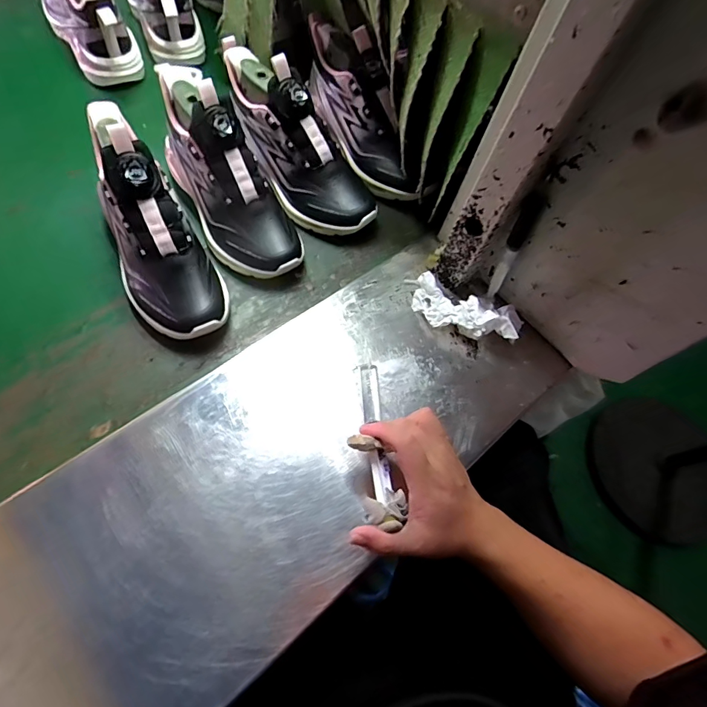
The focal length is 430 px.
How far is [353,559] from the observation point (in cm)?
36.7

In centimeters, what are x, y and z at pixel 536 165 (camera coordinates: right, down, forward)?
(14.6, -15.0, 34.4)

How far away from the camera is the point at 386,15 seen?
0.429 metres

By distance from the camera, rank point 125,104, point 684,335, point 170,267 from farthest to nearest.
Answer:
point 125,104 → point 170,267 → point 684,335

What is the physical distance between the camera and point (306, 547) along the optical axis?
37.0cm

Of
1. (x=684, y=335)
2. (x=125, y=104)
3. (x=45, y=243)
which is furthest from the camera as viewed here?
(x=125, y=104)

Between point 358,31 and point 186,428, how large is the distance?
47.9 cm

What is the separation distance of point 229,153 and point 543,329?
1.279 feet

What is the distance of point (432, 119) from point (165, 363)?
378mm

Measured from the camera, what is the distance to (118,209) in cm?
42.8

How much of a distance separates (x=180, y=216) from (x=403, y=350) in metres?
0.269

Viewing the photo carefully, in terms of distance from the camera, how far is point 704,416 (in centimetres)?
100.8

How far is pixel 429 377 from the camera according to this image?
45.7 cm

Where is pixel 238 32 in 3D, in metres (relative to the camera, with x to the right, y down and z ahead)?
(-0.150, -0.419, 0.564)

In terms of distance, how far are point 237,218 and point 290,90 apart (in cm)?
14.8

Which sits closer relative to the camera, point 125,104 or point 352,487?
point 352,487

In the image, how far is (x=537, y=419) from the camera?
1.008 metres

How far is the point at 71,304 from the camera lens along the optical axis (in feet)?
1.544

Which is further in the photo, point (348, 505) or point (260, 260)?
point (260, 260)

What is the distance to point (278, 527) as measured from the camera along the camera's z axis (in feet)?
1.232

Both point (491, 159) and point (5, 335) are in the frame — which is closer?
point (491, 159)

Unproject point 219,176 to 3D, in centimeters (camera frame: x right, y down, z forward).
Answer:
(-14.5, -19.1, 46.6)

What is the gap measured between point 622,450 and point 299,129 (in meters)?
1.132
